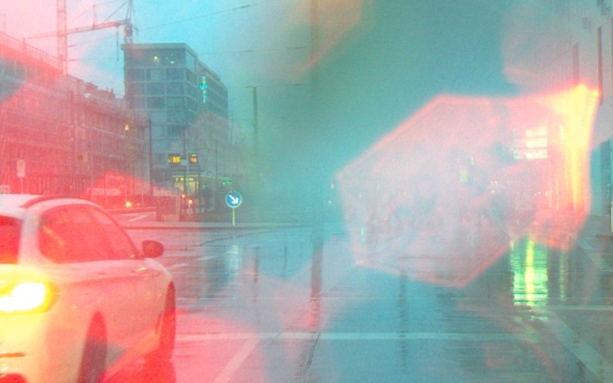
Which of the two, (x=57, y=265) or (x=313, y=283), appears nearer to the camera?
(x=57, y=265)

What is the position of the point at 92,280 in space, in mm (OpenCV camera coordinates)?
(-1441, 573, 8832)

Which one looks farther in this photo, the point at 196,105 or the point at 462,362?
the point at 462,362

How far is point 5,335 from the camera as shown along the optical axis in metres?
7.89

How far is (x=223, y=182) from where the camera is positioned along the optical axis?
49.7 meters

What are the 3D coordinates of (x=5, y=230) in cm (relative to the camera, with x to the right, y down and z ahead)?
(-184, 23, 803)

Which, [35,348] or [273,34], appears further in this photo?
[273,34]

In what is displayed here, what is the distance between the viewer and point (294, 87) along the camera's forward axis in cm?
4961

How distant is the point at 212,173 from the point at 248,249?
3.11 metres

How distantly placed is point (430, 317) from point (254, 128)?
20.6m

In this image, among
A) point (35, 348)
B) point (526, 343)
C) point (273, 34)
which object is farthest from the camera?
point (526, 343)

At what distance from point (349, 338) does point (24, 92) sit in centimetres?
648

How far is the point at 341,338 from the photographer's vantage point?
13649 mm

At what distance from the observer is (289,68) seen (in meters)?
49.5

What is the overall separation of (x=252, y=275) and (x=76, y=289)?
41.3 m

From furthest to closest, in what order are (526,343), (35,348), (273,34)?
(526,343) → (273,34) → (35,348)

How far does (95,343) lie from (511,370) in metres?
59.1

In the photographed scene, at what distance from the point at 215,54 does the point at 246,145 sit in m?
3.50

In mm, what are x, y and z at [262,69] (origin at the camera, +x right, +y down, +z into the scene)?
(-1685, -4494, 49664)

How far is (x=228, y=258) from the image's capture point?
49645 millimetres

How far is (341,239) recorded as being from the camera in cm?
4977

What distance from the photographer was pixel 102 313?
26.3 feet

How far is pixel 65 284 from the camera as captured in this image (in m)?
8.28
